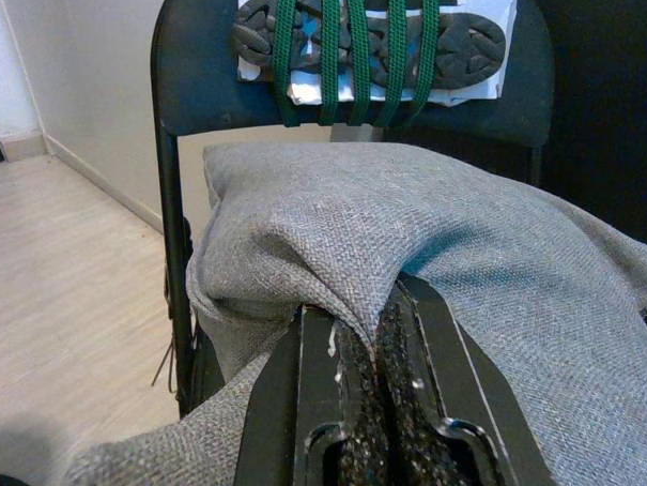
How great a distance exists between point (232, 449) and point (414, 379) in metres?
0.03

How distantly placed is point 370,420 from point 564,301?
78 mm

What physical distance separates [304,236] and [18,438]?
0.93 meters

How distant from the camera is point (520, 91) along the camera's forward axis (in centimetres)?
47.1

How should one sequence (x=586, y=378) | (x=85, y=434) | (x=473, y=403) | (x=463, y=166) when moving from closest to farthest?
(x=473, y=403)
(x=586, y=378)
(x=463, y=166)
(x=85, y=434)

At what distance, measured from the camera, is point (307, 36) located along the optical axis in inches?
15.29

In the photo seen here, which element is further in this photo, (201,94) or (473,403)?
(201,94)

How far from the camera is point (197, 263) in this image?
0.515ft

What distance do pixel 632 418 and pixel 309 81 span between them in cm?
37.3

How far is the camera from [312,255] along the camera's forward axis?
87 millimetres

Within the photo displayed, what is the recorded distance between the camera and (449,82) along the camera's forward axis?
16.55 inches

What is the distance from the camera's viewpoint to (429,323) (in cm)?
7.6

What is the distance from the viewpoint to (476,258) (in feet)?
0.36

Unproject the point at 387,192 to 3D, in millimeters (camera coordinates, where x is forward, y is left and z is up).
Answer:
(115, -17, 13)

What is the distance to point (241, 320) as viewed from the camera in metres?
0.12

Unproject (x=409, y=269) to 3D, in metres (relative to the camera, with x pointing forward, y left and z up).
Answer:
(0.099, -0.019, -0.006)

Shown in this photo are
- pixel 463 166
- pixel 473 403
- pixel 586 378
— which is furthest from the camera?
pixel 463 166

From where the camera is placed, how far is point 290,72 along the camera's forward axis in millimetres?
399

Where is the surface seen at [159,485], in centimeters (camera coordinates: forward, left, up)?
(6.5, 2.5, -3.7)

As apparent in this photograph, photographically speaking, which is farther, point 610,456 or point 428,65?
point 428,65

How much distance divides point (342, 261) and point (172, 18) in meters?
0.40

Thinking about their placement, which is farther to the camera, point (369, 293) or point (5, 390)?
point (5, 390)
